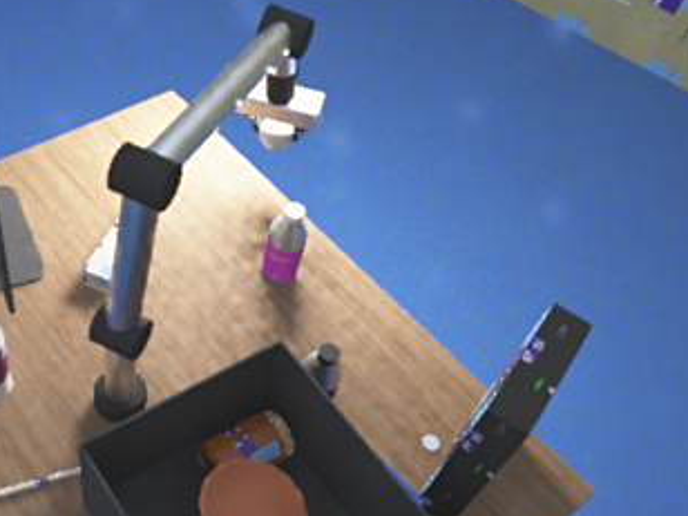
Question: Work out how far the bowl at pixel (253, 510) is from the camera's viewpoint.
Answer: 101 centimeters.

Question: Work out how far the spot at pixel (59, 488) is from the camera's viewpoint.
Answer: 102 centimeters.

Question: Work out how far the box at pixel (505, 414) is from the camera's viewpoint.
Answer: 93 centimeters.

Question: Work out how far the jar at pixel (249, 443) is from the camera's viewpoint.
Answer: 104 centimeters.

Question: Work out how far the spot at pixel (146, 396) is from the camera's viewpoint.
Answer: 110 centimeters.

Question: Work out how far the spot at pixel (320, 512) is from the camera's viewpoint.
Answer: 108 centimeters.

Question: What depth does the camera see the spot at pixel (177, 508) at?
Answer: 104 centimeters.

